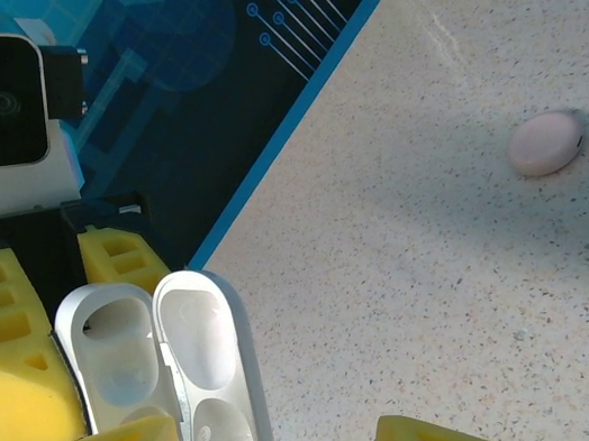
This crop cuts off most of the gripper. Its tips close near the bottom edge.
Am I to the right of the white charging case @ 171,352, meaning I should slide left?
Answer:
yes
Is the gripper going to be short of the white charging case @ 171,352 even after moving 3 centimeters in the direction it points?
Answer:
no
